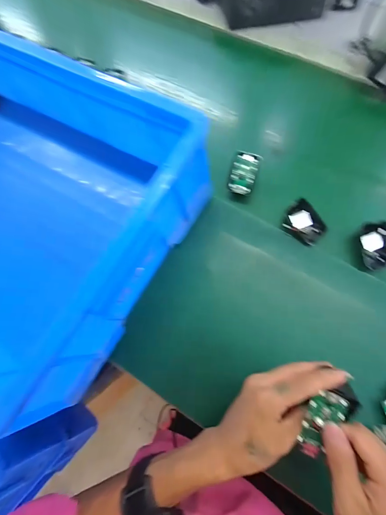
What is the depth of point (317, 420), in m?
0.235
